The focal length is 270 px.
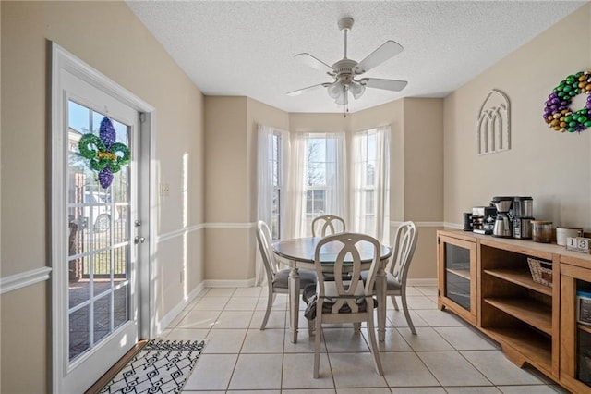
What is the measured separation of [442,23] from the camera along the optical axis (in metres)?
2.21

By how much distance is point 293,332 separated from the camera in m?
2.40

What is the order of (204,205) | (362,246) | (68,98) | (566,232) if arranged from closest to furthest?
(68,98) < (566,232) < (362,246) < (204,205)

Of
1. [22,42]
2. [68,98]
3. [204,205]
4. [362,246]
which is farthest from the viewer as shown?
[204,205]

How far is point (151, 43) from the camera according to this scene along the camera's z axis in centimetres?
239

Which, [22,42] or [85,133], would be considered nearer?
[22,42]

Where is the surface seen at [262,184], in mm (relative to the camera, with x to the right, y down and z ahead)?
(-470, -179, 3939)

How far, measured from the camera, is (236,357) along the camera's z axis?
7.07 feet

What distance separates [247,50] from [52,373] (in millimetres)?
2696

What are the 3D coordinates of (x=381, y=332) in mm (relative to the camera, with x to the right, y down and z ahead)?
(741, 1161, 2357)

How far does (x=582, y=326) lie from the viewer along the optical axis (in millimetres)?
1618

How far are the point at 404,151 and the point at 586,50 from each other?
1970 millimetres

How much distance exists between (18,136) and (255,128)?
2918 mm

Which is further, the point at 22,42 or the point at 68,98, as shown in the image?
the point at 68,98

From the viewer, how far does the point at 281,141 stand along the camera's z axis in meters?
4.28

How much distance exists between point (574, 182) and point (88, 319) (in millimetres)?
3632

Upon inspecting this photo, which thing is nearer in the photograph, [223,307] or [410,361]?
[410,361]

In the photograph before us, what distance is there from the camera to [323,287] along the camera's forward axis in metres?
1.97

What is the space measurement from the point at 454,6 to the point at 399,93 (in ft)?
5.60

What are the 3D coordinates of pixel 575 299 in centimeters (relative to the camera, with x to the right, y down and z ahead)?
(167, 61, 164)

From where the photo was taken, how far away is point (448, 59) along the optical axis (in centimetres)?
280

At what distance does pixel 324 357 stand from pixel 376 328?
28.9 inches

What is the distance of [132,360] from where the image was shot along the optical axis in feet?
6.93
